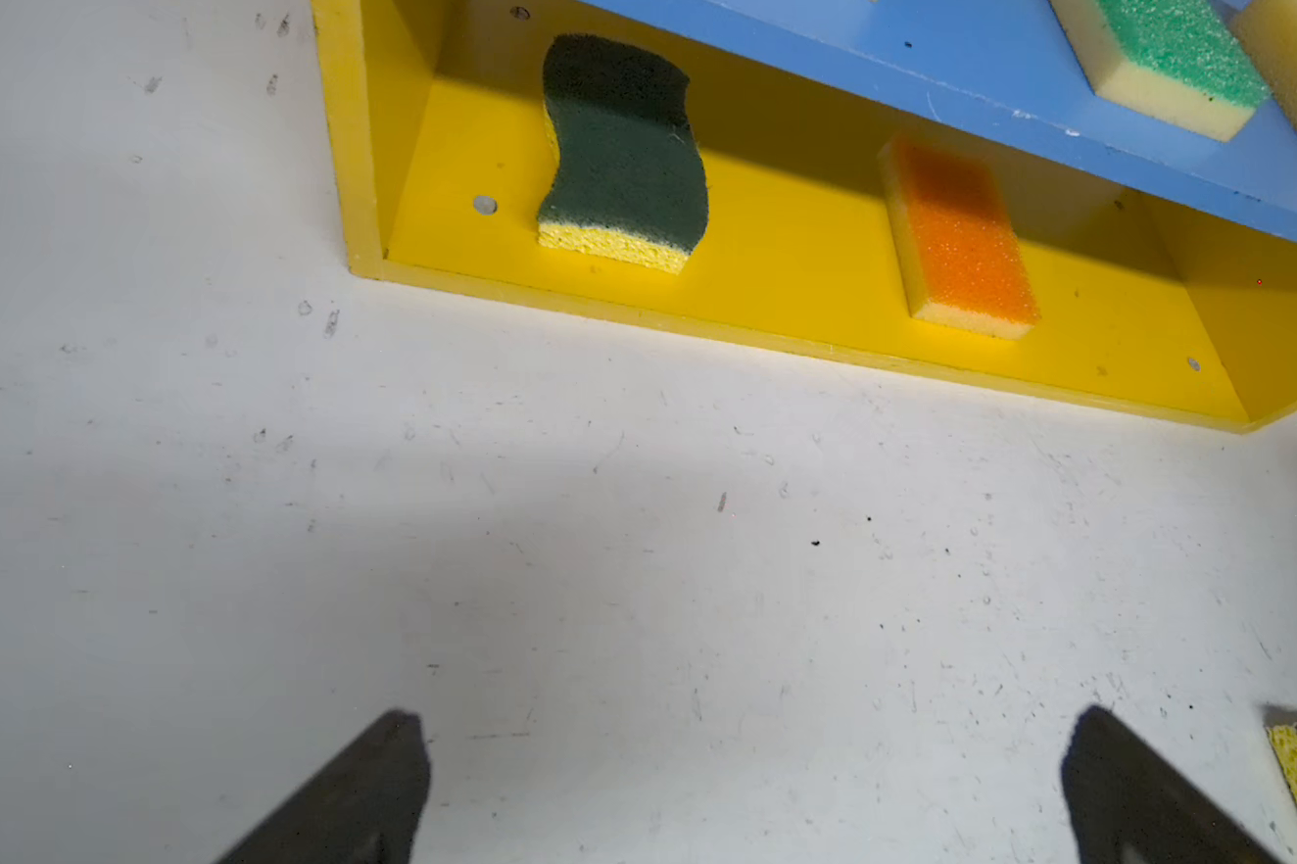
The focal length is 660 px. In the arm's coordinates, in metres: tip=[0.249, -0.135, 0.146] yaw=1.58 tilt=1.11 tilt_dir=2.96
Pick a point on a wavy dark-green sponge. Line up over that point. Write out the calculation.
Wavy dark-green sponge: pixel (623, 141)
Going straight down, the gripper lands at: (566, 807)
Offset right in the image ≈ -0.016 m, after correcting for the viewing angle (in raw pixels, the point is right of the landing spot)
Offset up in the image ≈ 0.231 m
Image right, in the arm's axes = (cos(yaw), sin(yaw)) = (cos(1.58), sin(1.58)) = (-0.009, 1.000)
Image up, in the arm's axes = (-sin(yaw), cos(yaw)) = (-1.000, -0.009)
Move = offset right · image right + offset up · image up = -0.016 · (-0.009, 1.000) + 0.231 · (-1.000, -0.009) = (-0.231, -0.018) m
New position = tip + move = (0.249, -0.135) + (-0.231, -0.018) = (0.018, -0.153) m
Distance to move = √((-0.231)² + (-0.018)²) = 0.232 m
Lined up before the move (within 0.02 m)? 0.232 ≥ 0.02, so no
